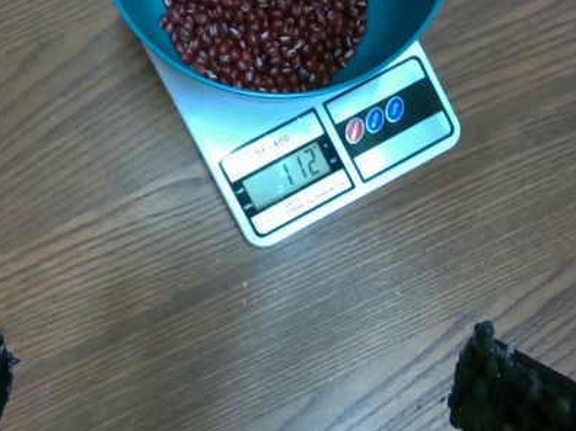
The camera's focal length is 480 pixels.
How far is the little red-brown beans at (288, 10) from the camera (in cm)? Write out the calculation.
Physical size ≈ 11.6 cm
Endpoints: (165, 10), (368, 10)
Apparent size = 368 − 165 = 203 px
Depth = focal length × physical size ÷ apparent size = 480 × 11.6 ÷ 203 = 27.4 cm
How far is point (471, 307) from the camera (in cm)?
30.2
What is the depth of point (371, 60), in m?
0.251
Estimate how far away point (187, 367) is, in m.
0.296
